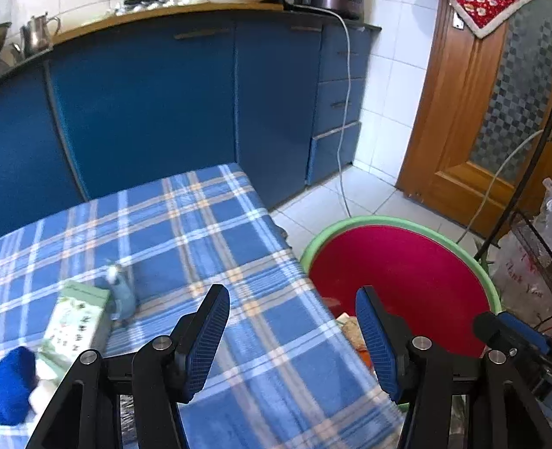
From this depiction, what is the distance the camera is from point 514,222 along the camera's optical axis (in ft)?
1.227

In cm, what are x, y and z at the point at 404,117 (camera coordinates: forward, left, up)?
(108.5, -60.1, 50.7)

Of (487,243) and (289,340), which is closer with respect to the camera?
(289,340)

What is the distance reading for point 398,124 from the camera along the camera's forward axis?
1.127 m

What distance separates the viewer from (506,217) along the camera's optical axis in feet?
1.311

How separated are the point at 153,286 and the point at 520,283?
2.139 feet

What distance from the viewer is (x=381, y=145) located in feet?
4.120

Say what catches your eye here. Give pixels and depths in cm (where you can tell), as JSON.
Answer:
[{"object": "black wire rack", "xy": [537, 162]}, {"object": "small grey-blue crumpled scrap", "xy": [120, 292], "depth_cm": 20.8}, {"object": "green-and-white carton", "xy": [75, 323], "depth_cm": 16.7}, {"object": "blue plaid tablecloth", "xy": [222, 236], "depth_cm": 27.9}, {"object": "white cable", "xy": [348, 66]}]

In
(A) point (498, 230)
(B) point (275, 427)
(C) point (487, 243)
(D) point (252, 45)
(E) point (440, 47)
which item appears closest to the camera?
(B) point (275, 427)

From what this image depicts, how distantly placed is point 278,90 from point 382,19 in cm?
68.3

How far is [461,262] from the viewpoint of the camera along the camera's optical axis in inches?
11.34

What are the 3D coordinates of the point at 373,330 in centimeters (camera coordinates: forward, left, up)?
(8.7, -3.5, -3.8)

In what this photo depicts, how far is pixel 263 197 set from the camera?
1040mm

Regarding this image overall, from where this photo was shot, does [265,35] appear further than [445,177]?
No

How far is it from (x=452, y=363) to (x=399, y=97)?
128.5cm

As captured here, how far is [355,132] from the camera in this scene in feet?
4.166

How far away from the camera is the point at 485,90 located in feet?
2.299
